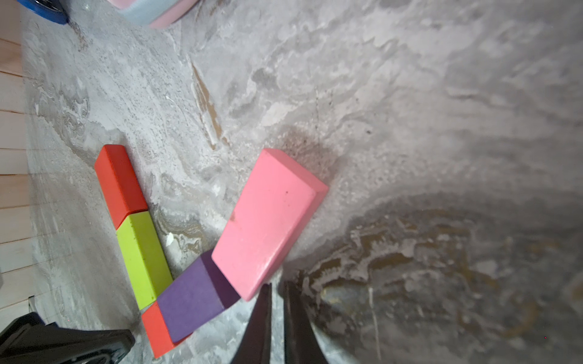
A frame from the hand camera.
Give me the range from the camera to pixel (x=154, y=175). [millimetres] A rough figure will do.
155 millimetres
How far from the camera would you say pixel (x=503, y=208) is (millimetres)? A rough figure will do.
59 millimetres
So how far is pixel (x=202, y=154) from pixel (x=292, y=189) (millimetres)? A rough figure will do.
74 millimetres
Estimate the camera's range to pixel (x=202, y=154). [millimetres] A rough figure will do.
125 millimetres
At what distance from the camera does pixel (x=292, y=189) appear (millimetres)? A rough figure will do.
76 millimetres
